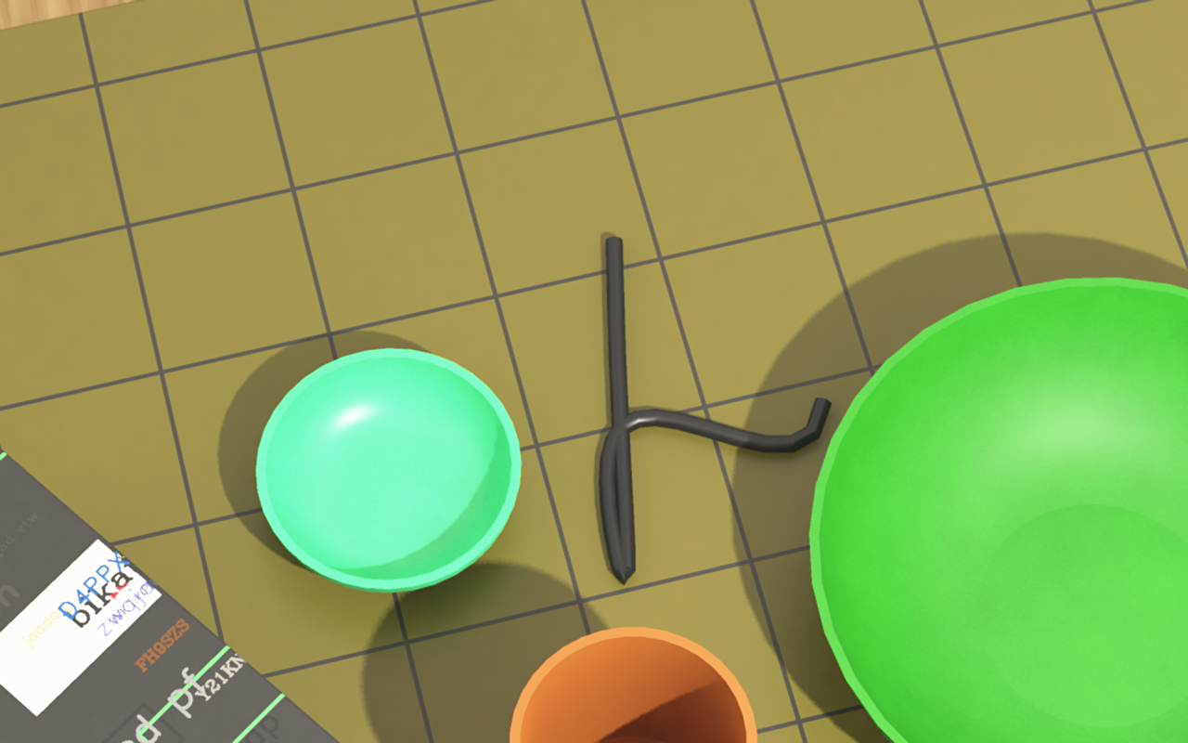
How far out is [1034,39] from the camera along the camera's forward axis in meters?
1.275

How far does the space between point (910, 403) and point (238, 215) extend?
0.245 meters

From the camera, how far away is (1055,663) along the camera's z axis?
3.824 feet

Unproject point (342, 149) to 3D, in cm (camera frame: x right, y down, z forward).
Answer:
(-8.7, -7.7, 125.6)

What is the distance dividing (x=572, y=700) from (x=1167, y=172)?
0.989ft

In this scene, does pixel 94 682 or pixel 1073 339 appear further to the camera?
pixel 1073 339

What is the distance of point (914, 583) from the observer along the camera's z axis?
117.1 cm

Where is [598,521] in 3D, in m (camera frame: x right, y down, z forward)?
(0.001, 0.050, 1.193)

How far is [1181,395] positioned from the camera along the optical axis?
1189 mm

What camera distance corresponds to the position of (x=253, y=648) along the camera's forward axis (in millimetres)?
1173

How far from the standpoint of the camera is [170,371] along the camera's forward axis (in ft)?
3.994

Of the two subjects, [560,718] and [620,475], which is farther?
[620,475]

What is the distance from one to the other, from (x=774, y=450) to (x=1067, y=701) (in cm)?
12.8

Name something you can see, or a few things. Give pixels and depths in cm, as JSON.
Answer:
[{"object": "bowl", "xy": [388, 470], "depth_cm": 119.7}]

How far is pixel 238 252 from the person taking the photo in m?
1.238

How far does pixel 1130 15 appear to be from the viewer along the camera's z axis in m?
1.280

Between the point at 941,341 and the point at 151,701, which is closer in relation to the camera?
the point at 151,701

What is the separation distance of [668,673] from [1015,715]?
0.416 ft
